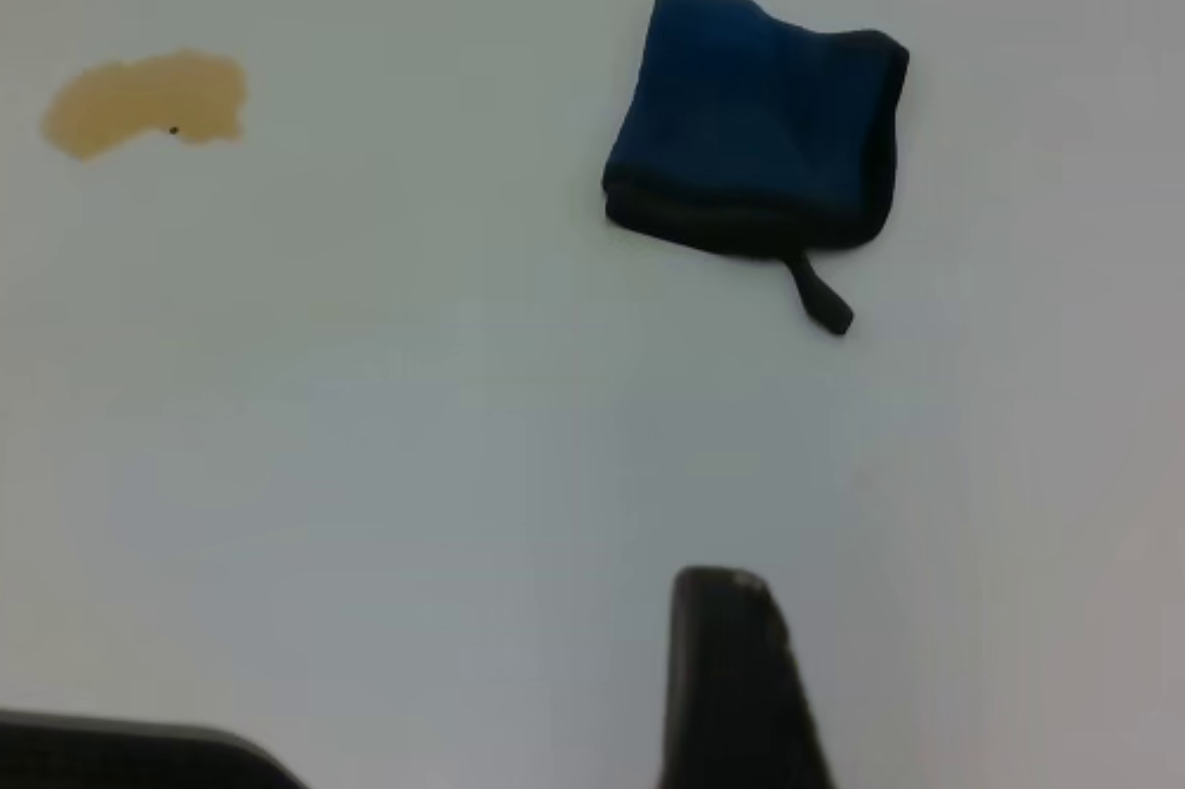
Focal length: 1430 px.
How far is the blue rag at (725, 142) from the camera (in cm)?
53.2
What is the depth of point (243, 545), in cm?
49.0
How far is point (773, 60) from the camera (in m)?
0.567
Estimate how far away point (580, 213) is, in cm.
55.6
